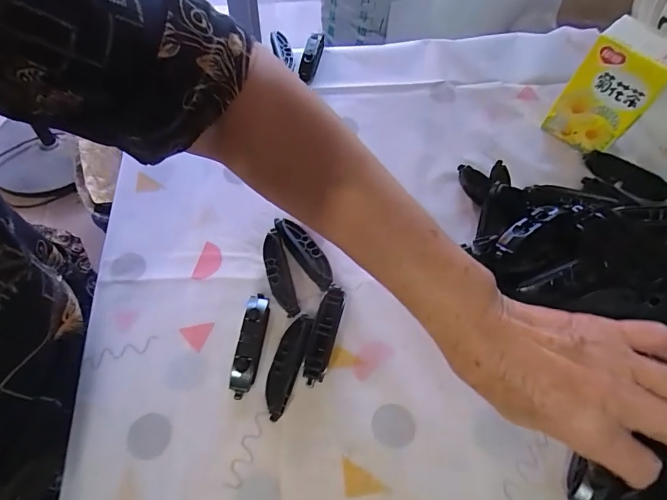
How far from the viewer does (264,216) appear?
14.99 inches

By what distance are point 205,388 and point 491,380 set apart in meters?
0.204

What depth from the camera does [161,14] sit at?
0.204 meters

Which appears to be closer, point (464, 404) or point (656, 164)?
point (464, 404)

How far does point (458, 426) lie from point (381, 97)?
33.8cm

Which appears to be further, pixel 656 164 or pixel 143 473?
pixel 656 164

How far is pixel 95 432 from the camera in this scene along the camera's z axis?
291 millimetres

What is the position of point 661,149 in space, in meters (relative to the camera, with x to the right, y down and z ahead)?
(0.314, -0.097, 0.418)

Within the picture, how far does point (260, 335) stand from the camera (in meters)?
0.316

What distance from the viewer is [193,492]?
28.0 cm

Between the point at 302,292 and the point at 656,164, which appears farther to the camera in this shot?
the point at 656,164

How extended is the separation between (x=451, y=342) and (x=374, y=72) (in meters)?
0.347

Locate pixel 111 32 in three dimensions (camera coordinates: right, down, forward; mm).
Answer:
(-107, -105, 190)

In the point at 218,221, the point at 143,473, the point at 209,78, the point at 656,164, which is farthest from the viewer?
the point at 656,164

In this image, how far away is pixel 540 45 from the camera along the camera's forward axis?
1.630 ft

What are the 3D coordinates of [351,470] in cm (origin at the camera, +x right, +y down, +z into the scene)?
(1.2, 15.8, 29.3)

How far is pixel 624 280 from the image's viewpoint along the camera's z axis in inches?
12.24

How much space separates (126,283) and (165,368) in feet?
0.283

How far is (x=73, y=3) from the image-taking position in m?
0.179

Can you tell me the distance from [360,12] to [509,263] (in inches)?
29.61

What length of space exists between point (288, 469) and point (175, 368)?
115 millimetres

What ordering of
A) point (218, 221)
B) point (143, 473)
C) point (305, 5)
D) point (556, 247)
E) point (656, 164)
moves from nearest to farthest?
point (143, 473), point (556, 247), point (218, 221), point (656, 164), point (305, 5)

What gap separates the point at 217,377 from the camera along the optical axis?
316mm
